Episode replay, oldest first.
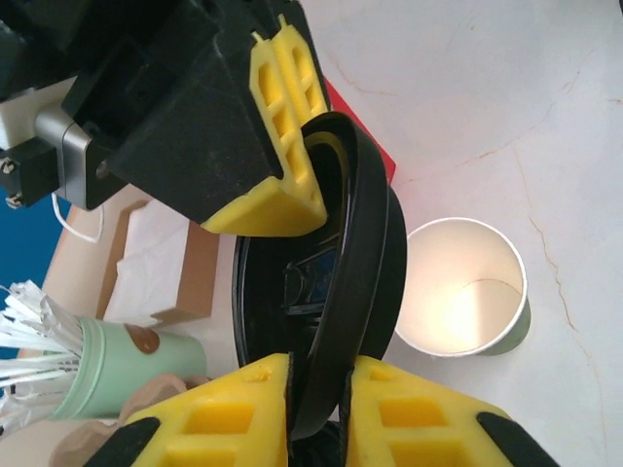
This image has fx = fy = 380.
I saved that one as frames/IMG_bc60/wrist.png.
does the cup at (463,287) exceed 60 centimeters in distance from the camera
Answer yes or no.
no
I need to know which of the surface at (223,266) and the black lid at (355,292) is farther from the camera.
the surface at (223,266)
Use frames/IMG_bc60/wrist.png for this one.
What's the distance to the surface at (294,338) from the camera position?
13.1 centimeters
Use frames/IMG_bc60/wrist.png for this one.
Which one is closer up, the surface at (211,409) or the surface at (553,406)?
the surface at (211,409)
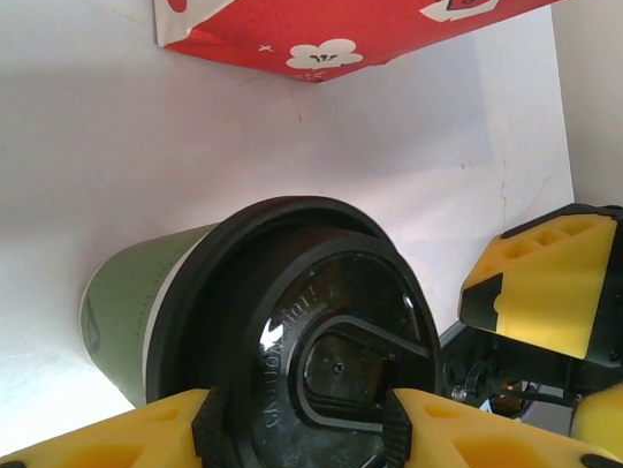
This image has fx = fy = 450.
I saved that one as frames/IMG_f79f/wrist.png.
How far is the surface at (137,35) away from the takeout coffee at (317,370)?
17.8 centimeters
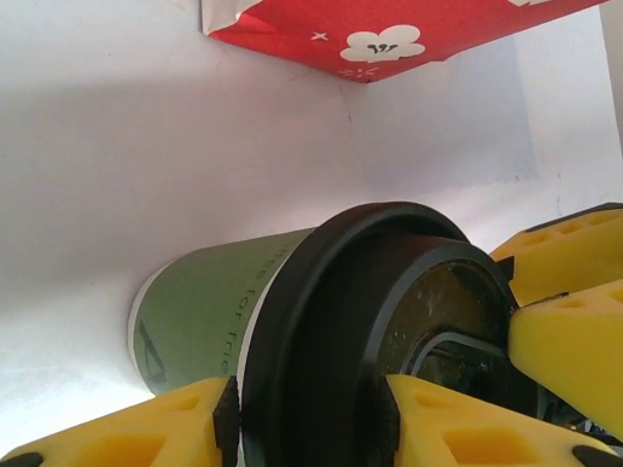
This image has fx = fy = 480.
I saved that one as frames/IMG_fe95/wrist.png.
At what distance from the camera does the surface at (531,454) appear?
6.4 centimeters
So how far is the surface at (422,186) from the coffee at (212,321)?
21.4 centimeters
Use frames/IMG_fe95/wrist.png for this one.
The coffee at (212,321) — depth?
12.3 centimeters
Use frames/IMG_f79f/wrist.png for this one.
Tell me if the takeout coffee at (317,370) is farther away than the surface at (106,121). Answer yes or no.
no
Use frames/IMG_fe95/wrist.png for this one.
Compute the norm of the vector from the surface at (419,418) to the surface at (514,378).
7.4 centimeters
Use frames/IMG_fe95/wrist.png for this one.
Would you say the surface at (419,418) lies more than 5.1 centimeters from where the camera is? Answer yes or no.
yes
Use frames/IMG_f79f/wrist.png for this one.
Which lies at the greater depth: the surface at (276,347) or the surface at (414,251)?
the surface at (414,251)
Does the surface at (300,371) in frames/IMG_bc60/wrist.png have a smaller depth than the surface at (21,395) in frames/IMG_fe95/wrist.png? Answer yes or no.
yes
